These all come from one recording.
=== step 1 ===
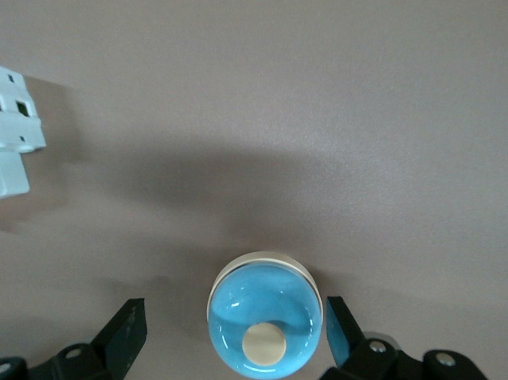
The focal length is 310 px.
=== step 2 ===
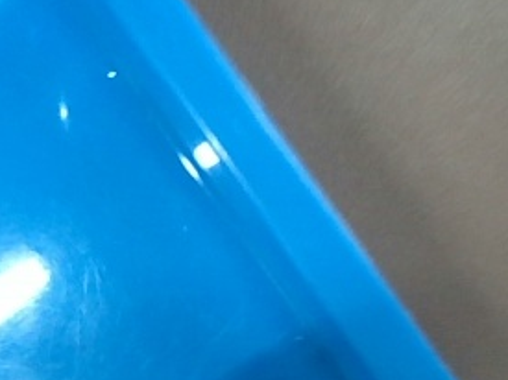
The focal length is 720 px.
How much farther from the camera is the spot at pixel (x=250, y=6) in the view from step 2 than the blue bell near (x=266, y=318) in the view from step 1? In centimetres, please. 4.6 cm
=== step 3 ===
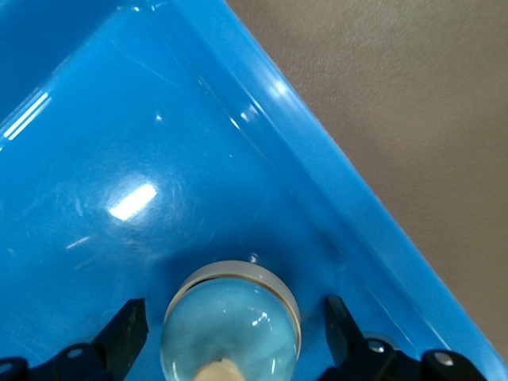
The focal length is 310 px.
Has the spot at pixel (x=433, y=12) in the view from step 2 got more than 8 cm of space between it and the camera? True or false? True
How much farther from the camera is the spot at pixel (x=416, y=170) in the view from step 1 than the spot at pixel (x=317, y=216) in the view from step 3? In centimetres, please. 2.9 cm
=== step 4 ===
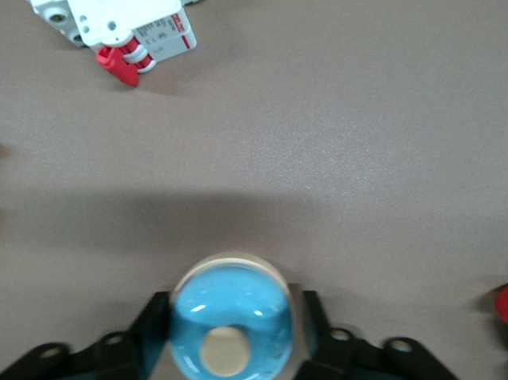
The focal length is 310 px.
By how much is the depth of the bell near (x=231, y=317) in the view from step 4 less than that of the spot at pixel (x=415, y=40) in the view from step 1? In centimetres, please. 3.3 cm
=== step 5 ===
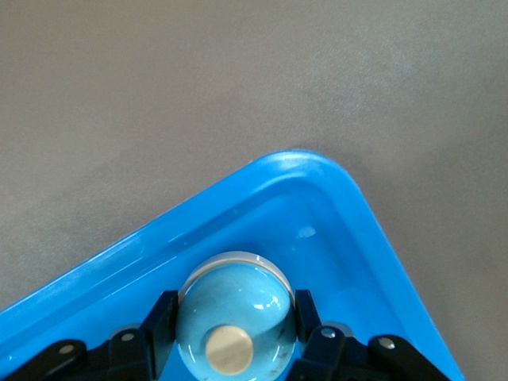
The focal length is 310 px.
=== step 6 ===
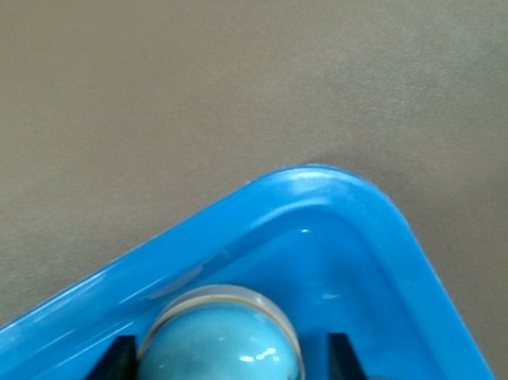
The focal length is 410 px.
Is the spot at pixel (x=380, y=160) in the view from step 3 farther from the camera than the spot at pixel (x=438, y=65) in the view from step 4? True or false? False
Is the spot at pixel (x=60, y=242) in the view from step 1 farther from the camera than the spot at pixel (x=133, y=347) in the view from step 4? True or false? True
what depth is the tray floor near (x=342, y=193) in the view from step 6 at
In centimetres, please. 13.4 cm
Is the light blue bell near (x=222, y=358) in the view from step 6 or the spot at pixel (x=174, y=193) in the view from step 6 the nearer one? The light blue bell near (x=222, y=358) in the view from step 6
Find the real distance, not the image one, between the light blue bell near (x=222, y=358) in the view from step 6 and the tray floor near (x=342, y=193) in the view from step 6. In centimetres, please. 6.5 cm
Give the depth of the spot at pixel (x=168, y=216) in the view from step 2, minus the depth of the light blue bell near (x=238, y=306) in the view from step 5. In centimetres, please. 5.6 cm
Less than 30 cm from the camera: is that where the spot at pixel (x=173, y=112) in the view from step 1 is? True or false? True
